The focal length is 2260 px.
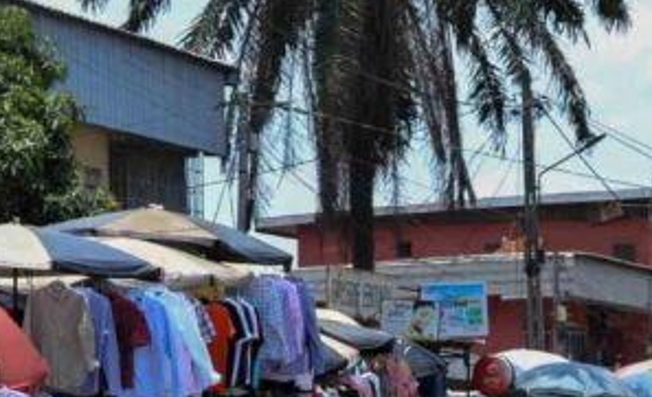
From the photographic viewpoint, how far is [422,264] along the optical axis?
5284 centimetres

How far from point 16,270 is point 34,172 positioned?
8538mm

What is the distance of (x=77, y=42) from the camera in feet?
114

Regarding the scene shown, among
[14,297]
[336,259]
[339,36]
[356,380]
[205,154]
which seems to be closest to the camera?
[14,297]

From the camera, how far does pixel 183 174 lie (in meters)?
38.9

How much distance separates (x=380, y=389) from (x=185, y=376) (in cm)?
701

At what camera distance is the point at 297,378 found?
22.6m

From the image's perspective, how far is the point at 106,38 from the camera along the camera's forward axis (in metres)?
35.6

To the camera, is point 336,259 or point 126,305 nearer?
point 126,305

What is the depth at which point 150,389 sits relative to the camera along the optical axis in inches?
782

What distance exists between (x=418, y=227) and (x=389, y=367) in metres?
35.5

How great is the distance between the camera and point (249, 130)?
32.3 meters

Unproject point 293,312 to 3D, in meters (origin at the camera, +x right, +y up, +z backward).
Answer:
(-0.32, -1.12, -22.26)

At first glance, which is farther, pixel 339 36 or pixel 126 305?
pixel 339 36

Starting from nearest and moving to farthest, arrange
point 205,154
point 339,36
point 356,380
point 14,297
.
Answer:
1. point 14,297
2. point 356,380
3. point 339,36
4. point 205,154

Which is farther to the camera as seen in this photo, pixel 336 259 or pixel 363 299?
pixel 336 259

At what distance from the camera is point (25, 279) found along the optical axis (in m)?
20.1

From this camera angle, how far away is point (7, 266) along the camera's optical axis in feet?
60.9

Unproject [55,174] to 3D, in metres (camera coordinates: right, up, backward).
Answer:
(-3.37, 0.30, -28.30)

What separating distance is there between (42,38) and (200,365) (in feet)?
42.4

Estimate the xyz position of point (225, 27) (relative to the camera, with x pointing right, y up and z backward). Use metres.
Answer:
(-1.44, 2.45, -32.46)

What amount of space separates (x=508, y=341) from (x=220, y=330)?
1328 inches

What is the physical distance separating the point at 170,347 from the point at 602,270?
3541 cm
